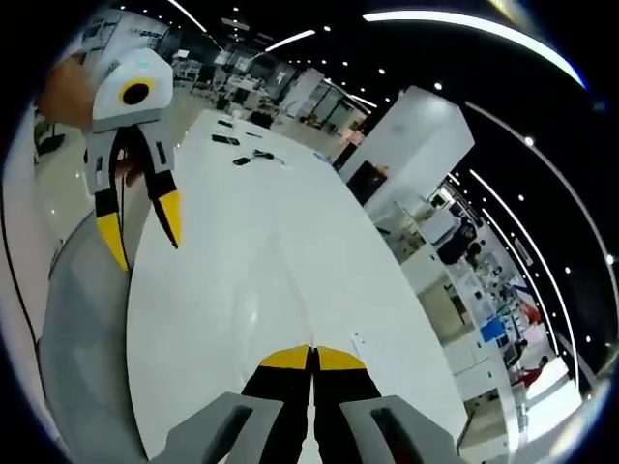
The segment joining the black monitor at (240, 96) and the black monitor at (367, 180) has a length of 389cm.
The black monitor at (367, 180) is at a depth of 272cm.
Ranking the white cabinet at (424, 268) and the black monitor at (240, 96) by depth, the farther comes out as the black monitor.
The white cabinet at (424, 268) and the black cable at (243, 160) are 230cm apart.
